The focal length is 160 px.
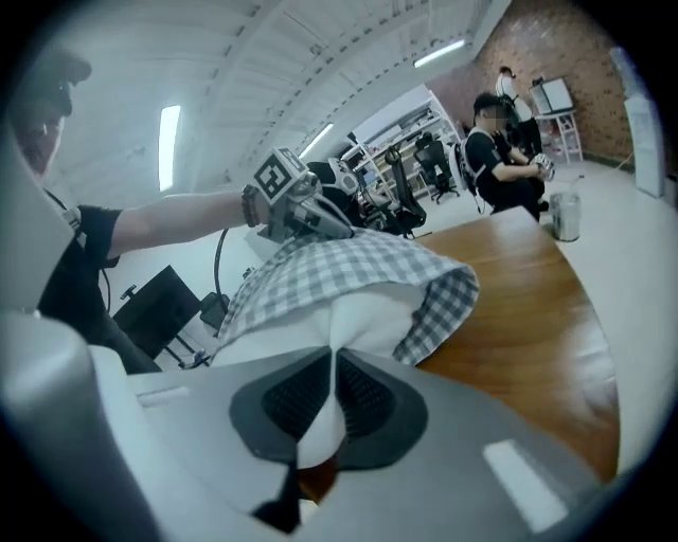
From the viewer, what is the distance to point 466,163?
95.0cm

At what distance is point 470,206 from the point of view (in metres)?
1.701

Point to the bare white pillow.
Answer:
[361, 313]

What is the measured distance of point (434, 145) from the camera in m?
1.855
